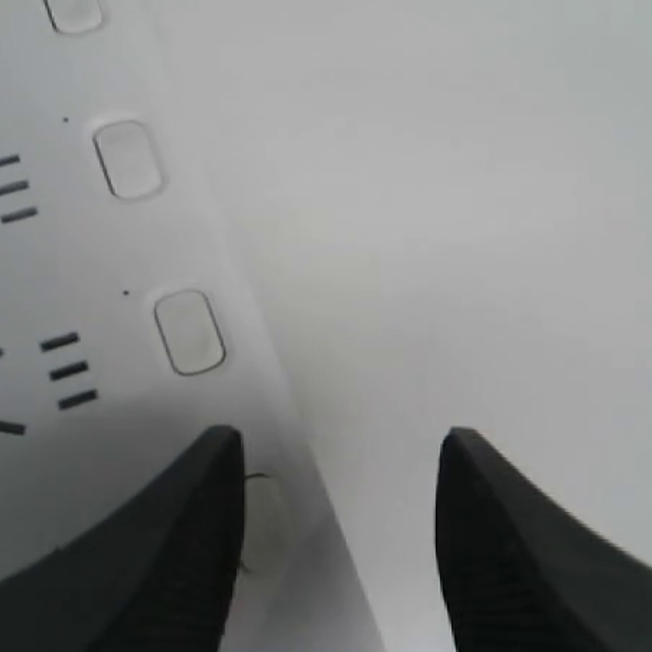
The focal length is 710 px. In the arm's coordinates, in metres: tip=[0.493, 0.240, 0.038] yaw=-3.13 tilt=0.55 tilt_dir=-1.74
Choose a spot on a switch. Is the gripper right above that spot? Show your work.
Switch: at (185, 318)
Where the gripper would land: (323, 504)
Error right in the image ≈ -0.031 m
Error up in the image ≈ 0.038 m
Image right, in the arm's axes = (cos(yaw), sin(yaw)) = (cos(-3.13), sin(-3.13)) = (-1.000, -0.012)
Image up, in the arm's axes = (-sin(yaw), cos(yaw)) = (0.012, -1.000)
Move = error right × image right + error up × image up = -0.031 × (-1.000, -0.012) + 0.038 × (0.012, -1.000) = (0.031, -0.038) m
Goal = tip + move = (0.493, 0.240) + (0.031, -0.038) = (0.524, 0.202) m
Distance to move = √(0.031² + (-0.038)²) = 0.049 m
Lined up (within 0.02 m)? 0.049 ≥ 0.02, so no
